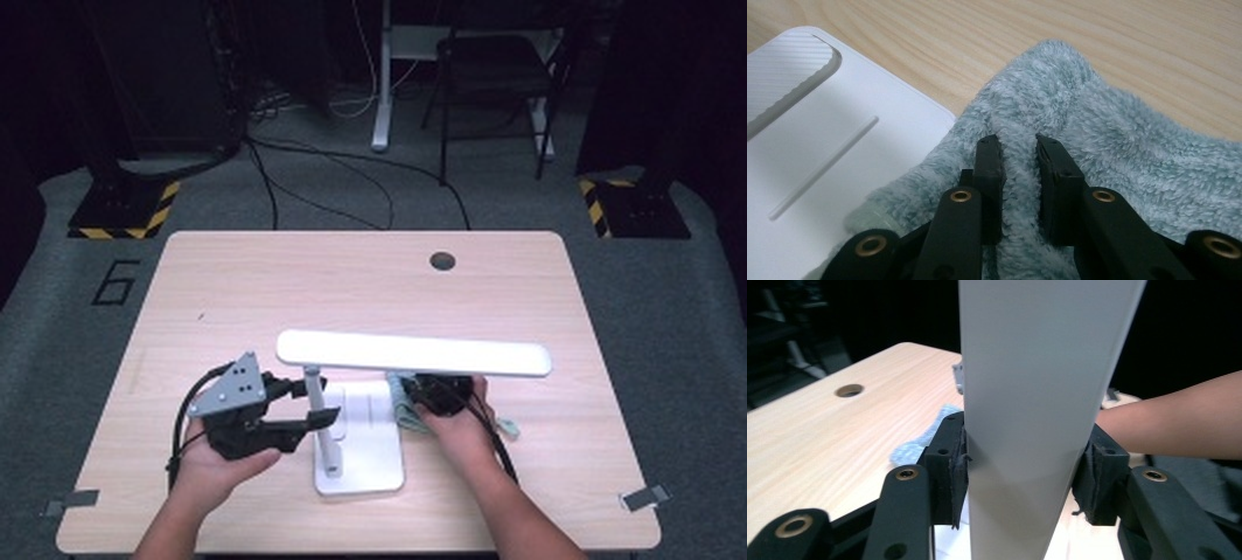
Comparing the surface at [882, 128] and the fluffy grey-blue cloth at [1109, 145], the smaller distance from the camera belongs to the fluffy grey-blue cloth at [1109, 145].
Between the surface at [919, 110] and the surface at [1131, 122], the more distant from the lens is the surface at [919, 110].
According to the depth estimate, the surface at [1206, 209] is 9cm from the camera.
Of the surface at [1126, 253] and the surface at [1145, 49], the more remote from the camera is the surface at [1145, 49].
